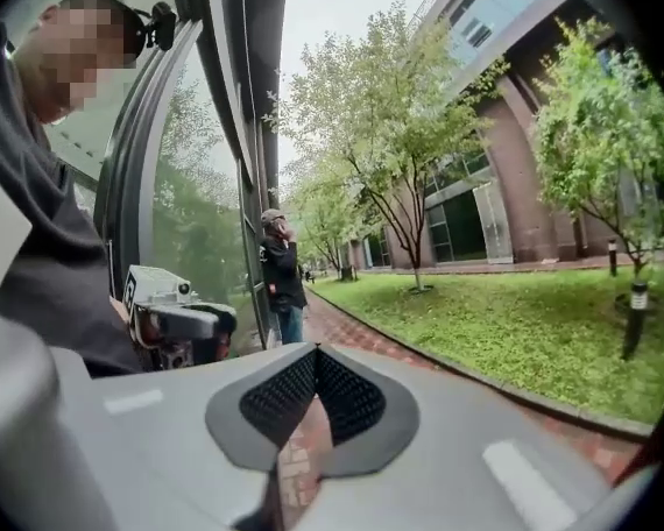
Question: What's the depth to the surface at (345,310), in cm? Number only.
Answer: 368.0

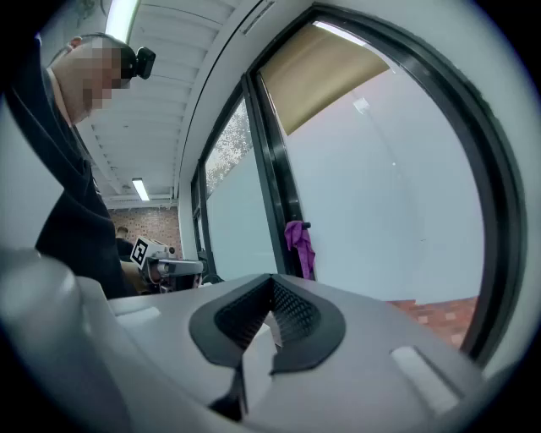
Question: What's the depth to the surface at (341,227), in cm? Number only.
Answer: 48.8

